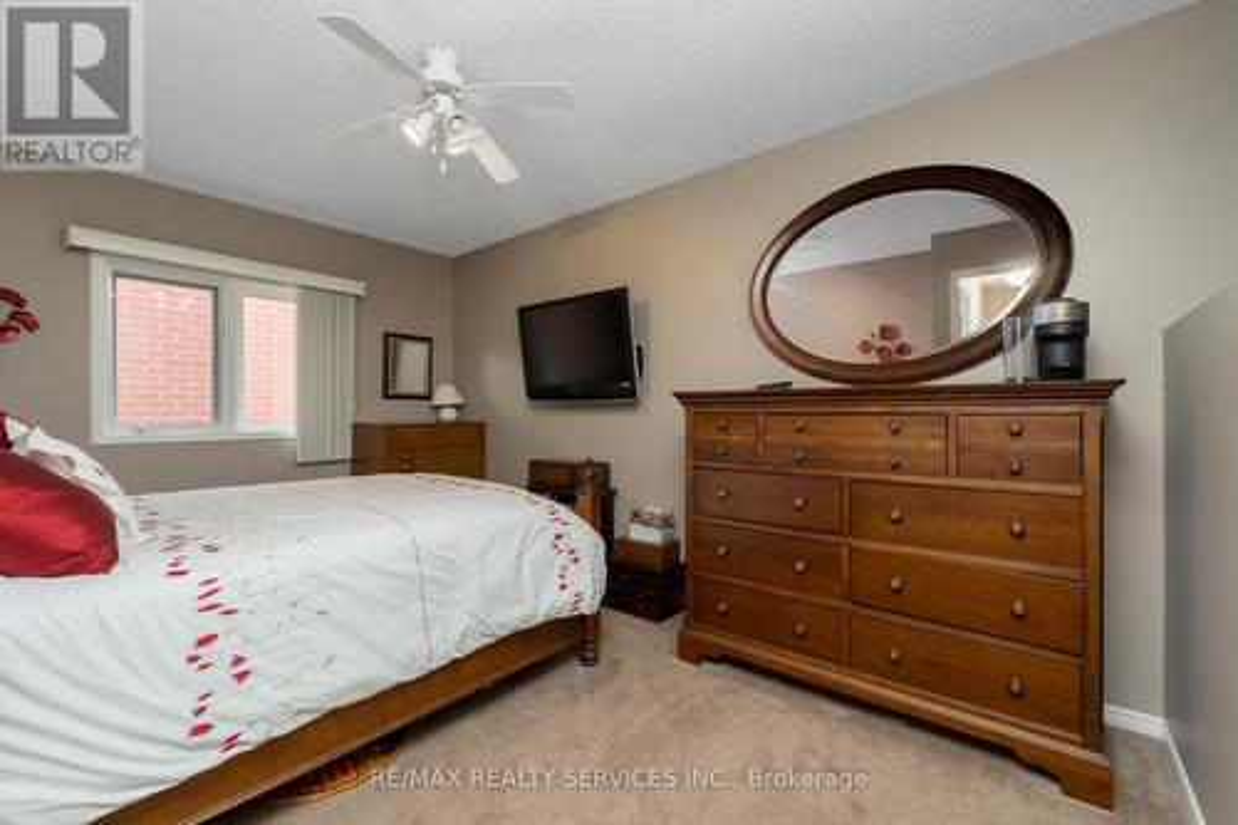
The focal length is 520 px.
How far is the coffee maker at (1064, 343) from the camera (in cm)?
175.8
